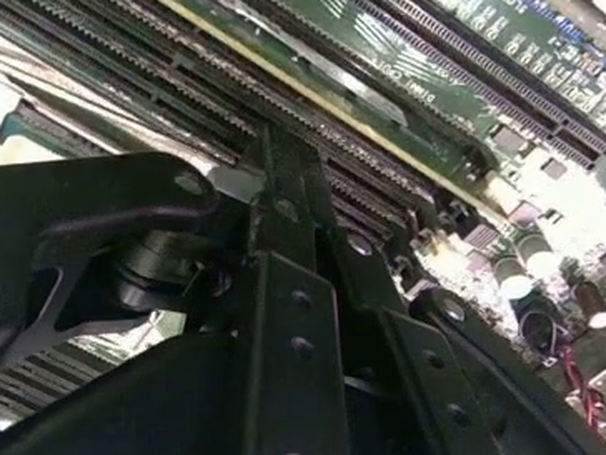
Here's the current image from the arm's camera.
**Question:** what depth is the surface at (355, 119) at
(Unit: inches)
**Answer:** 6.3 inches

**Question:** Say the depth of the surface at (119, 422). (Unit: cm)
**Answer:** 6.8 centimetres

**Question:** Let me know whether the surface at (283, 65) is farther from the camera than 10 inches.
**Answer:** no

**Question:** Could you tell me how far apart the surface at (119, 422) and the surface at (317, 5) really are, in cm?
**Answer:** 10.9 centimetres

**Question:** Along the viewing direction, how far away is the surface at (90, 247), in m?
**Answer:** 0.092 metres

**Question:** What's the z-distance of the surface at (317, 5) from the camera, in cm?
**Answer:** 14.8 centimetres

